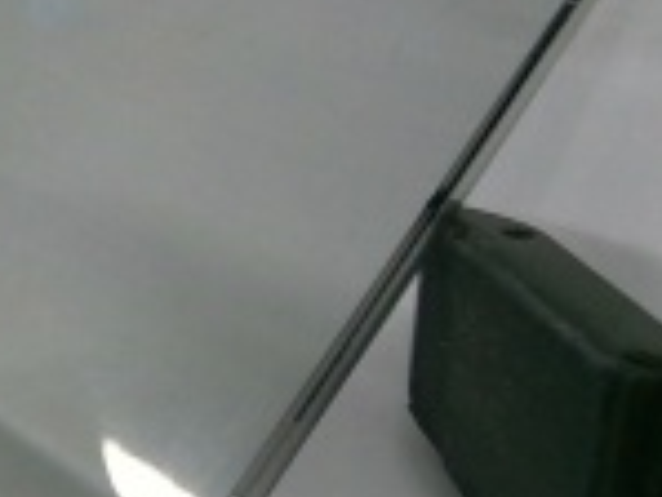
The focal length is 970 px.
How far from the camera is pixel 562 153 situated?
4.97 inches

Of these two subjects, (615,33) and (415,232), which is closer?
(415,232)

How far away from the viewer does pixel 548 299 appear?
3.04 inches

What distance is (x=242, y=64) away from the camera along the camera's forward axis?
0.457ft

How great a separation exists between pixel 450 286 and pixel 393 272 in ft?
0.062

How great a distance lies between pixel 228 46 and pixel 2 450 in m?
0.066

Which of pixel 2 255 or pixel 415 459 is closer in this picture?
pixel 415 459

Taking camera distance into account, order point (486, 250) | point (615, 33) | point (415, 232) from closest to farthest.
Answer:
point (486, 250) < point (415, 232) < point (615, 33)

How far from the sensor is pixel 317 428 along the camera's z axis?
0.108 metres

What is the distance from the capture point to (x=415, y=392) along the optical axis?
108mm

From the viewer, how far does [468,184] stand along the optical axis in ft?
0.364

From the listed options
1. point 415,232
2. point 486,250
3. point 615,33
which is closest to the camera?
point 486,250

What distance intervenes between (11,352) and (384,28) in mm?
66

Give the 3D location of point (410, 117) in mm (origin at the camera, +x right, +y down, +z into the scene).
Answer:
(9, -16, 119)

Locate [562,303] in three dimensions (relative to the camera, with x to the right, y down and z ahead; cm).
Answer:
(1.6, 0.4, 7.7)

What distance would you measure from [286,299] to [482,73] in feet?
0.113

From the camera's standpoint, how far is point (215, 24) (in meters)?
0.148

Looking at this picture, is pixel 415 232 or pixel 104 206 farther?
pixel 104 206

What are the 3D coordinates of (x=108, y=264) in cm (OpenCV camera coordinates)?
(-3.0, 0.2, 13.0)

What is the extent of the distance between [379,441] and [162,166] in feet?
0.157

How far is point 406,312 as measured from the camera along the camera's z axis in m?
0.108

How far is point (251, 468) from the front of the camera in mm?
106
